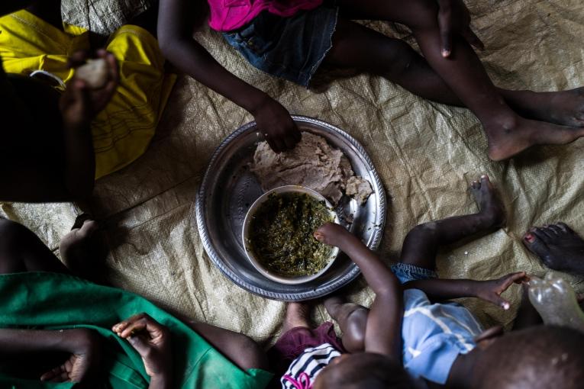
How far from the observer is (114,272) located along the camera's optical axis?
1358 mm

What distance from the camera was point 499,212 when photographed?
1310 millimetres

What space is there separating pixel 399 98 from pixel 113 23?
905 mm

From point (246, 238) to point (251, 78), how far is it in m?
0.52

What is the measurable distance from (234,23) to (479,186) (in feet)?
2.66

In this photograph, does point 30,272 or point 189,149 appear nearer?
point 30,272

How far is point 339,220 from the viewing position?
1274mm

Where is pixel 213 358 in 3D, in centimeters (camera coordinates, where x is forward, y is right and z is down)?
(118, -19, 40)

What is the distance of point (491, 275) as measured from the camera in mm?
1336

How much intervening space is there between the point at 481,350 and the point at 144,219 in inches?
37.2

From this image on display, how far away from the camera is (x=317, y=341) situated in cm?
123

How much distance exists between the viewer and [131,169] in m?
1.39

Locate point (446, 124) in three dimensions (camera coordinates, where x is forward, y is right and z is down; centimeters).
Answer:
(141, 45, -21)

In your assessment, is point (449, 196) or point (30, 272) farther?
point (449, 196)

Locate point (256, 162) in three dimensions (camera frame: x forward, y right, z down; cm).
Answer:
(133, -10, -9)

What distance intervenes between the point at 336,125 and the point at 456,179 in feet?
1.25

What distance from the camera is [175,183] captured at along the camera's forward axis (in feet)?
4.58

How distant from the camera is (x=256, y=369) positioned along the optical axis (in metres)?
1.17

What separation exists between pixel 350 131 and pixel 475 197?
406 millimetres

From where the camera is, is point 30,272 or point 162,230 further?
point 162,230

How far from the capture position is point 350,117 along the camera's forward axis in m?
1.44
